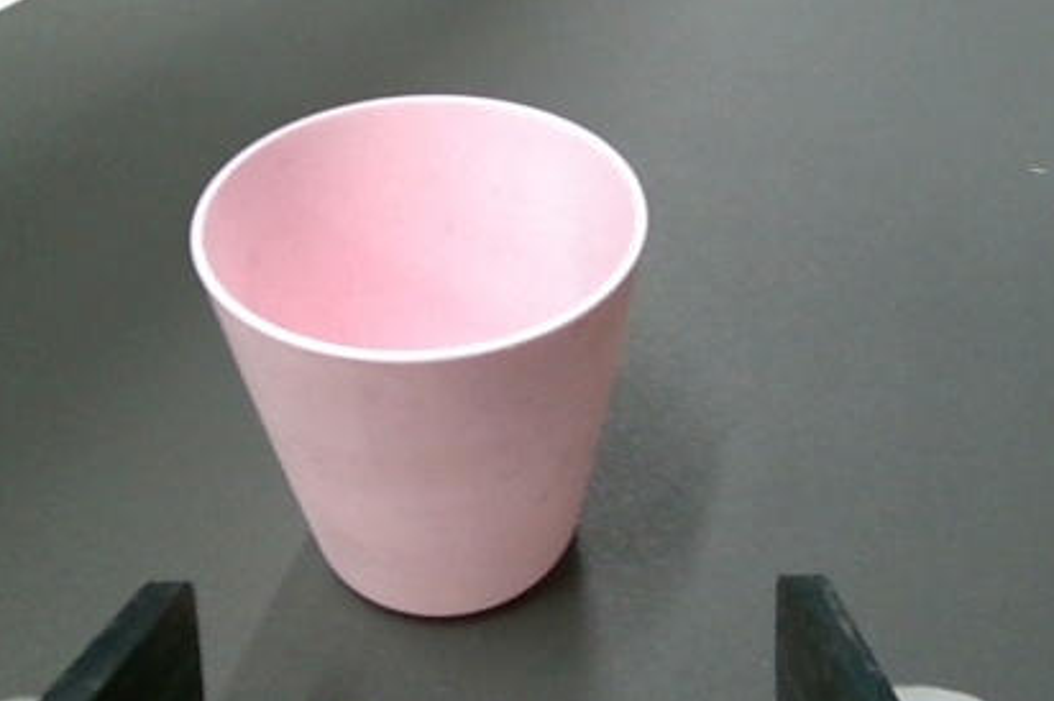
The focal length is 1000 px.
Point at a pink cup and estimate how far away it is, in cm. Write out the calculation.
Position in the image: (413, 262)
Endpoints: (365, 103), (559, 557)
Size in the image = √((559 − 365)² + (557 − 103)²) = 494 px
Physical size ≈ 9.7 cm
Depth = focal length × physical size / size in the image = 1000 × 9.7 / 494 = 19.6 cm
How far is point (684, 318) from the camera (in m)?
0.27
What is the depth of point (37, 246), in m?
0.29
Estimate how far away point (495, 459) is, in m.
0.16
